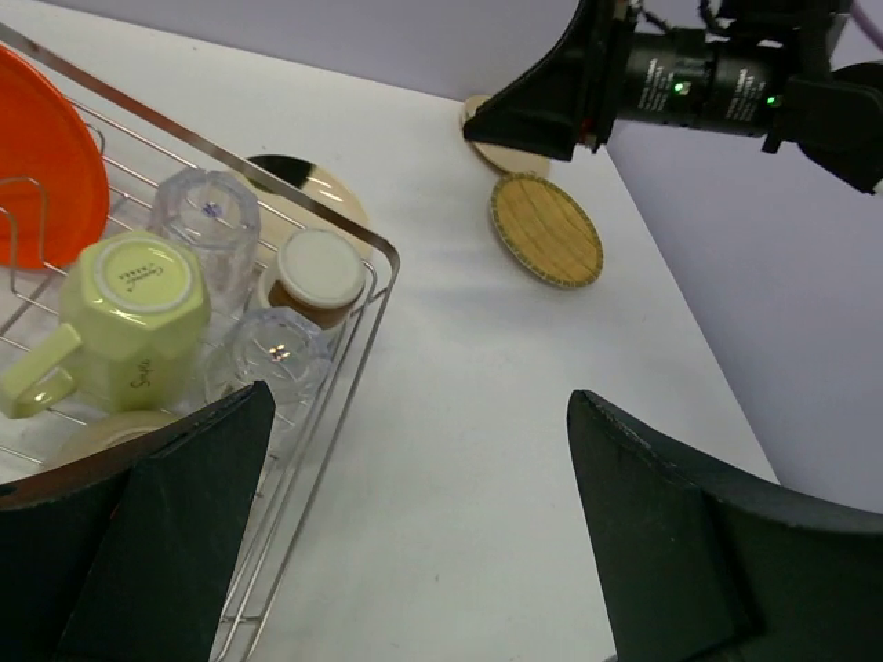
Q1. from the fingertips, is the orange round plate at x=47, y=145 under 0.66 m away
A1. Yes

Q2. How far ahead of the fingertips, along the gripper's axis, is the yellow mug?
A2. 0.105 m

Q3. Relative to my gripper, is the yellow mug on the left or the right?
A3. Left

